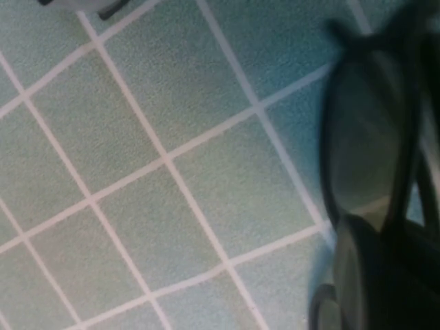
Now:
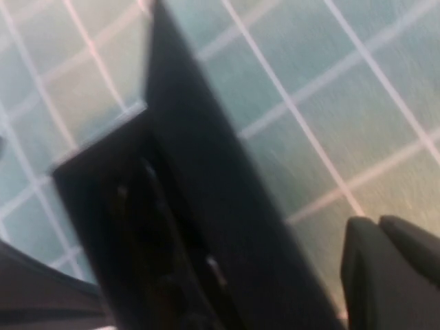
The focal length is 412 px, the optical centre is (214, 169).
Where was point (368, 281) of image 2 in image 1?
on the gripper
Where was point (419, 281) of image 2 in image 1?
on the gripper
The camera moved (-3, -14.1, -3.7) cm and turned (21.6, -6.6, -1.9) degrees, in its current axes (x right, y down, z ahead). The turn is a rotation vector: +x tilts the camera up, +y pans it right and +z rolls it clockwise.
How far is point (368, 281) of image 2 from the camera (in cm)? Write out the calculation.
In image 1: it moves with the camera, so can't triangulate
Estimated depth ≈ 8.5 cm
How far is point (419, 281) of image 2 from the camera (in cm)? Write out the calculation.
In image 1: it moves with the camera, so can't triangulate
Estimated depth ≈ 8.1 cm
